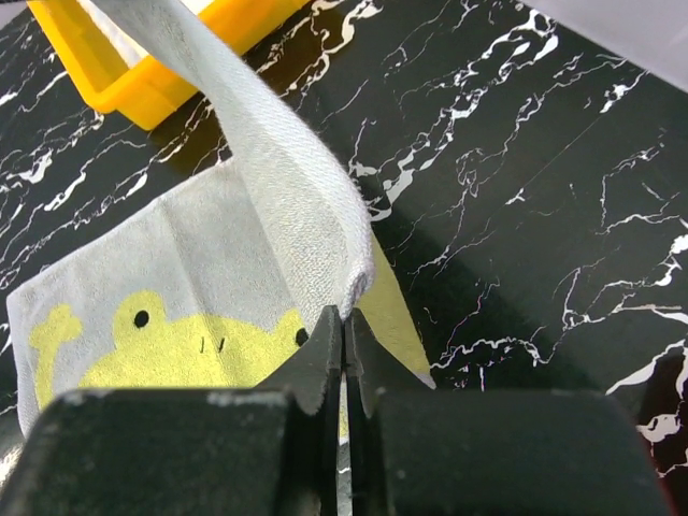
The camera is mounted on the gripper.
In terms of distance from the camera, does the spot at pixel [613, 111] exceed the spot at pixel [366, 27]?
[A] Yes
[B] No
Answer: B
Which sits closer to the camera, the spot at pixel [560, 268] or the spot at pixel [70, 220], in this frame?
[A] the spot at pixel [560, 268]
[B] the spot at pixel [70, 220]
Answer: A
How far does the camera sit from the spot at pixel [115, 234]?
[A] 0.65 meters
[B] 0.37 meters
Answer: B
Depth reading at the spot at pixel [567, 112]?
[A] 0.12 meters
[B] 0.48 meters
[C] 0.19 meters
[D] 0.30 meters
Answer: D
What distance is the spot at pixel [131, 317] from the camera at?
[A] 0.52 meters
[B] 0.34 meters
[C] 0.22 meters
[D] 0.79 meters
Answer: B
